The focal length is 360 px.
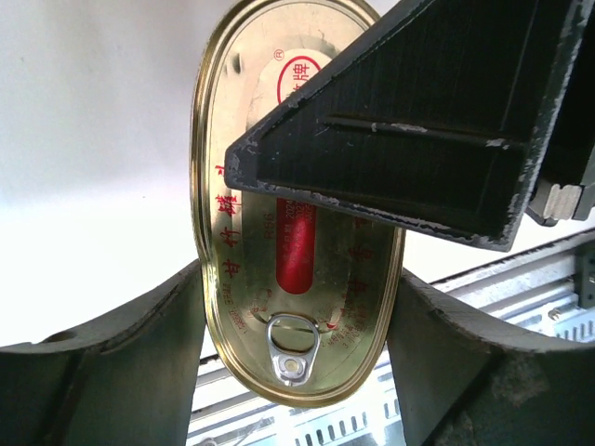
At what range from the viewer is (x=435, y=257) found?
0.32 meters

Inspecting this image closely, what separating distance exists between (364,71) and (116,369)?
0.09m

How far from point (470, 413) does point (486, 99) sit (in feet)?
0.23

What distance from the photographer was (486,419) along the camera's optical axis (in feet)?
0.22

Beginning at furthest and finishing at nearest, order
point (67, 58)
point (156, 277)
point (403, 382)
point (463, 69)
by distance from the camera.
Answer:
point (156, 277), point (67, 58), point (403, 382), point (463, 69)

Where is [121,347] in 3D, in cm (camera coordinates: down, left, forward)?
(2.5, 3.7, 7.3)

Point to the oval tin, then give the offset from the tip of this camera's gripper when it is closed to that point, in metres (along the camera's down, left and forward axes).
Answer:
[296,251], offset (-0.009, -0.001, -0.021)

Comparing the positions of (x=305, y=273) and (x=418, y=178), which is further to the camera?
(x=305, y=273)

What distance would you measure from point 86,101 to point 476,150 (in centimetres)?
22.4

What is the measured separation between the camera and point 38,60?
20.7 cm

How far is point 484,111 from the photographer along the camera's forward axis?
0.09m

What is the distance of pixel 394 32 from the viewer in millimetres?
86

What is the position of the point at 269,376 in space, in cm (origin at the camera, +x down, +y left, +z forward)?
(5.9, 1.2, 13.8)

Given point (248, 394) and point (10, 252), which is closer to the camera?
point (10, 252)

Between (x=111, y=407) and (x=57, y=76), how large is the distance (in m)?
0.22

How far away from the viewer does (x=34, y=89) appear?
0.689 ft

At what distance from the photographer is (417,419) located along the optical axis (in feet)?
0.34

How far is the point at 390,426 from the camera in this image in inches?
13.48
